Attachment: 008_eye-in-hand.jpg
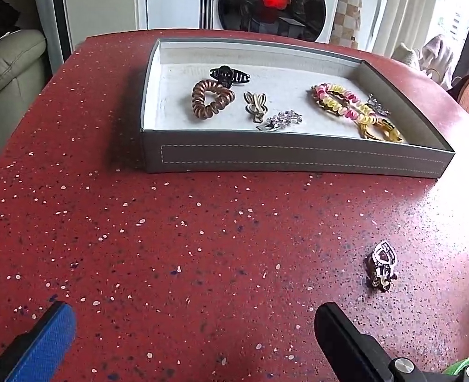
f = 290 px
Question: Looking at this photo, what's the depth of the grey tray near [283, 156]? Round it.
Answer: 0.20 m.

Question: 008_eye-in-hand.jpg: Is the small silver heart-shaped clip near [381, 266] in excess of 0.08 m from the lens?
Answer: Yes.

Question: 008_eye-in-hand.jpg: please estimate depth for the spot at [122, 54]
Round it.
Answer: 0.37 m.

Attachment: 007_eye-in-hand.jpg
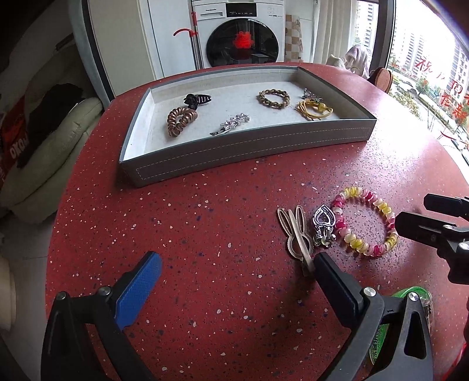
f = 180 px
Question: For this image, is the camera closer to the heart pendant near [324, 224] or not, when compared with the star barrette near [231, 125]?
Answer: Yes.

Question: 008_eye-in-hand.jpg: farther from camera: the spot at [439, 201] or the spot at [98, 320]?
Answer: The spot at [439, 201].

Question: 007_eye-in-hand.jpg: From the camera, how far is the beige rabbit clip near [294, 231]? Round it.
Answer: 0.13 m.

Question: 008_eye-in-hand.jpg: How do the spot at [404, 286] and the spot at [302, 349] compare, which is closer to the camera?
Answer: The spot at [302, 349].

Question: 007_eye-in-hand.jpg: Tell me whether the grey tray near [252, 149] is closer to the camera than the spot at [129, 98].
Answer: Yes.

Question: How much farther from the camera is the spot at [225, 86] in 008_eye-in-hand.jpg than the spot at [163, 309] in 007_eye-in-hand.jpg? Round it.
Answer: 0.18 m.

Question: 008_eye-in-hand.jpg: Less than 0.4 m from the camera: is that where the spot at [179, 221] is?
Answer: Yes.

